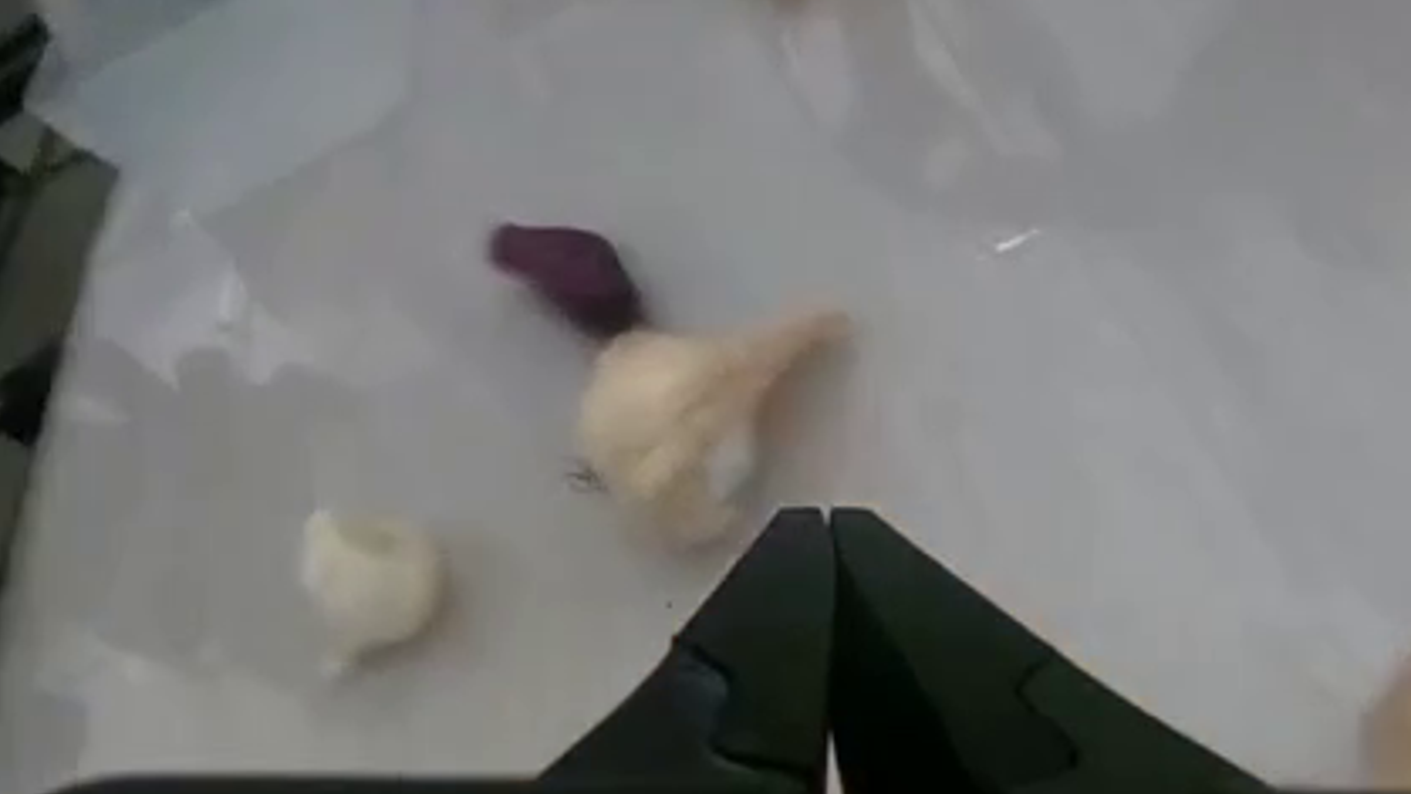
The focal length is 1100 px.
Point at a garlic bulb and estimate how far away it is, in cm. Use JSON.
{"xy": [676, 390], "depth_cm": 22.2}
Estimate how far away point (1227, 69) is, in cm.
25.5
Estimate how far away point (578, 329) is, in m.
0.299
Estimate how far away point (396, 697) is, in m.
0.254
